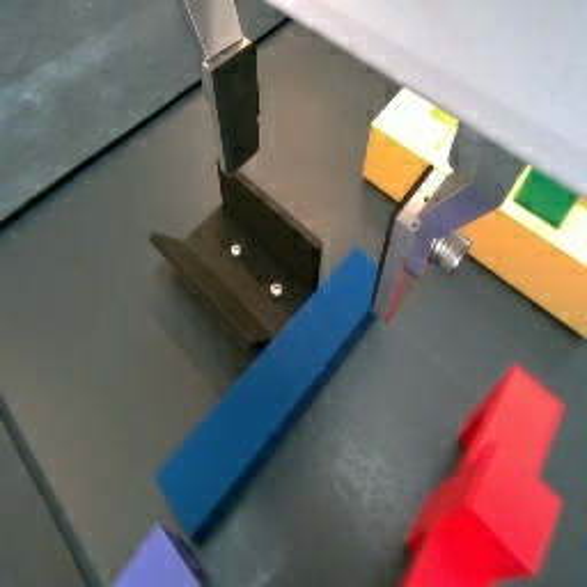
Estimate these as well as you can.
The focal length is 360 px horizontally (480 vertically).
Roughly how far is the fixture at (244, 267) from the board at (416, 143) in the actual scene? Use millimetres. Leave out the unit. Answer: 180
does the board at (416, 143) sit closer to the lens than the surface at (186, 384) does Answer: No
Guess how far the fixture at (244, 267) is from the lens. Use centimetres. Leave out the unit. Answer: 32.5
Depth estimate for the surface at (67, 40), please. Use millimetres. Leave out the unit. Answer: 378
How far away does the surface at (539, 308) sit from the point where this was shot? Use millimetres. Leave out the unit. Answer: 316
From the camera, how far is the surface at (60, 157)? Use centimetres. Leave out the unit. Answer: 37.3
